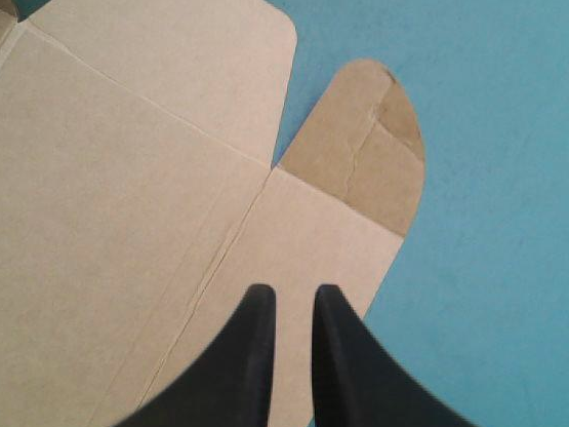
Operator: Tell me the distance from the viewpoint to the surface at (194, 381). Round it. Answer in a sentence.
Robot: Along the camera's viewing axis, the surface at (194, 381) is 8 centimetres out.
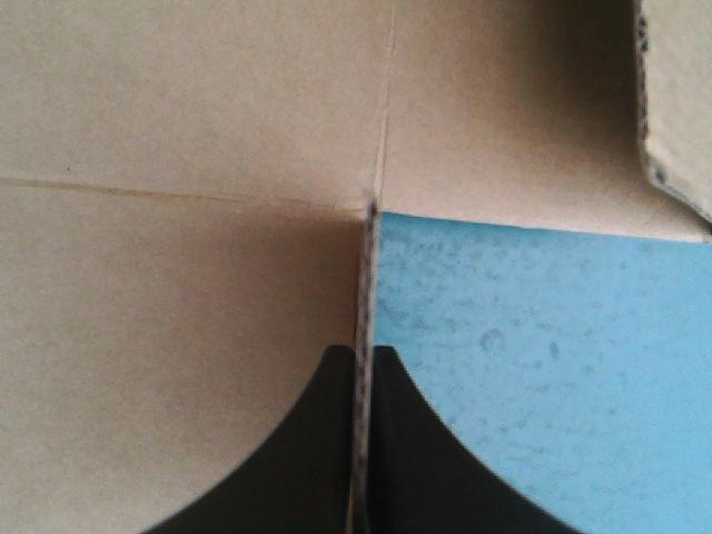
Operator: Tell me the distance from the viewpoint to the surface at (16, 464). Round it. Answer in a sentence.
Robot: Along the camera's viewing axis, the surface at (16, 464) is 16 centimetres out.
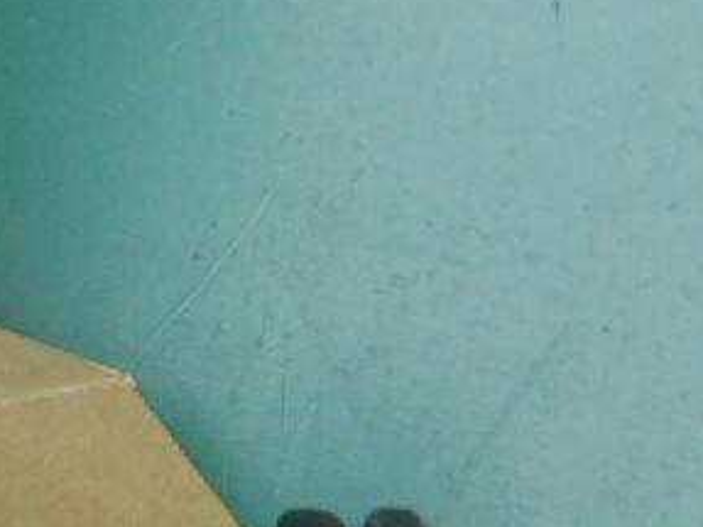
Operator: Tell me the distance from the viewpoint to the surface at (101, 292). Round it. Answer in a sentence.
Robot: Along the camera's viewing axis, the surface at (101, 292) is 31 centimetres out.
